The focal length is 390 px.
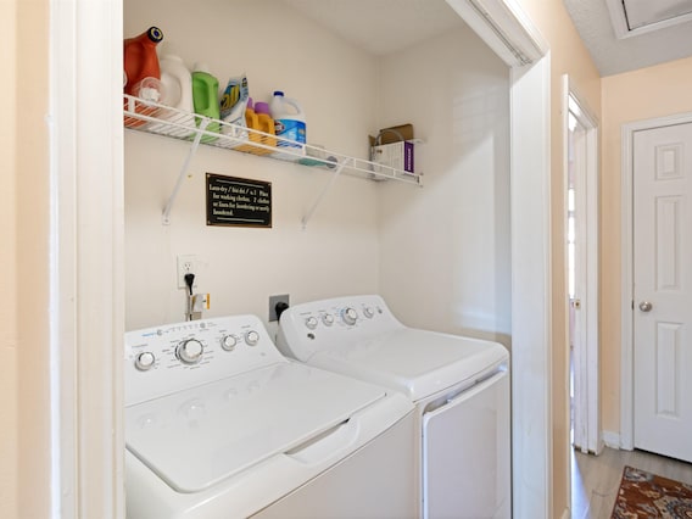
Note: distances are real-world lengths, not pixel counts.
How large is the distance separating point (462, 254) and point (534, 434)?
2.90ft

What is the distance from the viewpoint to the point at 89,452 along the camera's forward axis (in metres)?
0.40

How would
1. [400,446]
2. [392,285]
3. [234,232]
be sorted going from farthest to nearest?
[392,285] > [234,232] > [400,446]

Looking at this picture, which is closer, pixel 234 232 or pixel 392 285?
pixel 234 232

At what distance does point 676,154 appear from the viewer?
2.30m

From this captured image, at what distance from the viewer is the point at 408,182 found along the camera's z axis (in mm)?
2135

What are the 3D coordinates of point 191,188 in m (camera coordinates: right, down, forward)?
(-0.57, -0.26, 1.44)

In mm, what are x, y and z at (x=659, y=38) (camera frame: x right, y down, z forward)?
(1637, -1154, 2031)

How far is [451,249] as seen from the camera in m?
2.09

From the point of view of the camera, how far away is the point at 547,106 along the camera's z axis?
1602 millimetres

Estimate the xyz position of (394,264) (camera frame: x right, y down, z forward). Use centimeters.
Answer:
(29, 3, 231)

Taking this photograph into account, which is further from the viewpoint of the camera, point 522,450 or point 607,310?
point 607,310

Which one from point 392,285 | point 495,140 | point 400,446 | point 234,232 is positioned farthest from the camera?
point 392,285

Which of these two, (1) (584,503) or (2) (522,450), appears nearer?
(2) (522,450)

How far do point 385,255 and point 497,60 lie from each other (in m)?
1.16

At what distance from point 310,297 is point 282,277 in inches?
8.0

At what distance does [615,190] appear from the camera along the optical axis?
250 centimetres

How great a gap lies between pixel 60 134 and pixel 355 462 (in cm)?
82

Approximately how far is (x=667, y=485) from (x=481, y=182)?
196 cm

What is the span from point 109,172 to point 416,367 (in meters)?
1.10

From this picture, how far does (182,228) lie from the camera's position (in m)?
1.41

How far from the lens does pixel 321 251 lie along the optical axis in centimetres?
197

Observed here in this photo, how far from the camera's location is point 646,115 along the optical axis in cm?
239
